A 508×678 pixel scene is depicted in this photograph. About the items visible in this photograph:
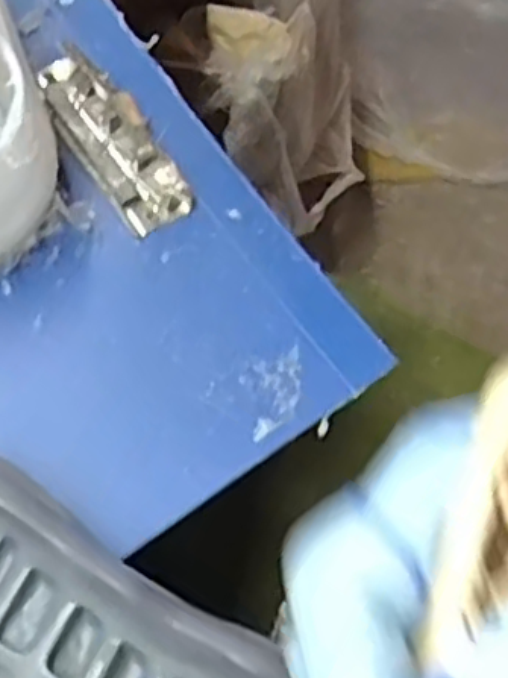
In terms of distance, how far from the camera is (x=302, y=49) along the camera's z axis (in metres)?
0.835

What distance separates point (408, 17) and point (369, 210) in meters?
0.265

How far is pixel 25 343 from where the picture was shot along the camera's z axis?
0.340 meters

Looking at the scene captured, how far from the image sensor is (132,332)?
345mm

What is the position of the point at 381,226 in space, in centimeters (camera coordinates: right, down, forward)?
(17.6, -15.5, 117.7)

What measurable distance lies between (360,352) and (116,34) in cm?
19.1

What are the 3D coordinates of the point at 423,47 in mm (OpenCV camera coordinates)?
(228, -390, 1111)

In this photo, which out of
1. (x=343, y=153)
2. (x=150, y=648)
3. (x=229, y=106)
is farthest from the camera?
(x=343, y=153)

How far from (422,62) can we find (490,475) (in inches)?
42.11

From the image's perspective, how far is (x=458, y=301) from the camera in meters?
1.172

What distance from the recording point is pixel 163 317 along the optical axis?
35.0 centimetres

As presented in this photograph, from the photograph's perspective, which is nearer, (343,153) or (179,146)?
(179,146)

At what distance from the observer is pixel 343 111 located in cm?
101.4

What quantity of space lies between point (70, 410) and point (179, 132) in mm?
133

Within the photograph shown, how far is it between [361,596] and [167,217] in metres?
0.235

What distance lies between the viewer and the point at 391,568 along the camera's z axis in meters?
0.163

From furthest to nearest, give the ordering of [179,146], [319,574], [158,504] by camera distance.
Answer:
[179,146], [158,504], [319,574]

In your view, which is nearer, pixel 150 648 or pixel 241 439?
pixel 150 648

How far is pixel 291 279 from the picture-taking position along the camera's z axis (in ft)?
1.199

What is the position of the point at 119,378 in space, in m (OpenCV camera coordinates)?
(-0.052, 0.014, 0.339)

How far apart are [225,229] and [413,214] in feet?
2.825

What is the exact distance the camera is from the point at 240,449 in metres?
0.330

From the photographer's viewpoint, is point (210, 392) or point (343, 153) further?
point (343, 153)
